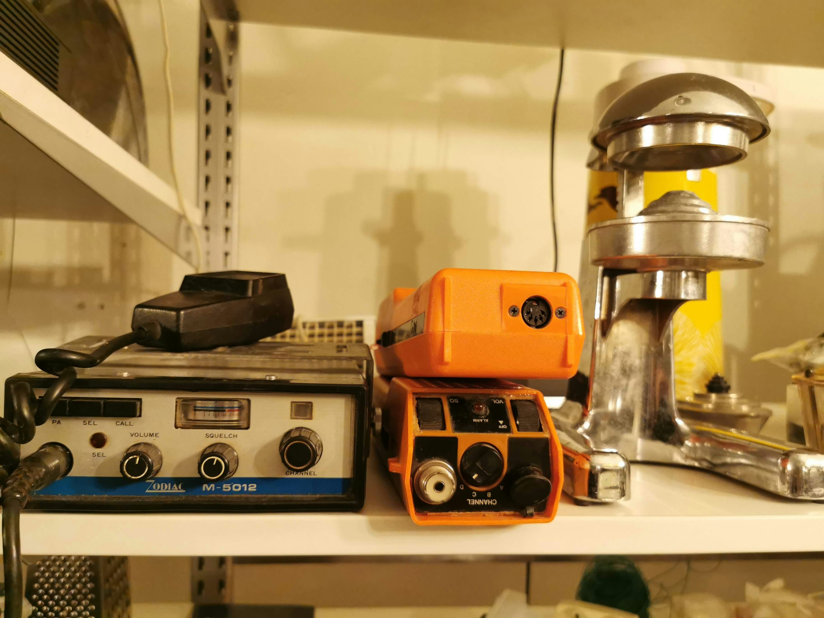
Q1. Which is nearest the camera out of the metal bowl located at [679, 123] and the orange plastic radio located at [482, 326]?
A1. orange plastic radio

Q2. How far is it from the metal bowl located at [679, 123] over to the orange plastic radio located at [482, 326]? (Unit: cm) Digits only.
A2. 21.0

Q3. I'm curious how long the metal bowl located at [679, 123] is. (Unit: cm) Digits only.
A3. 11.7

